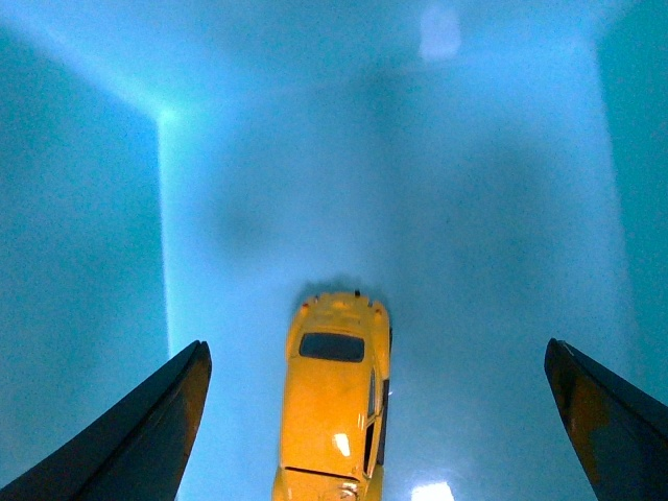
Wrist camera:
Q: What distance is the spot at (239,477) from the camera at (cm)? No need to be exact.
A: 21 cm.
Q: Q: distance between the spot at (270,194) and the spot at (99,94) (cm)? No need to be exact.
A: Roughly 9 cm in a straight line.
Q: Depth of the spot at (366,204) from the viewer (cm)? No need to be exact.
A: The depth is 21 cm.
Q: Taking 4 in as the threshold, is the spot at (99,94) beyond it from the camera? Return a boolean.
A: true
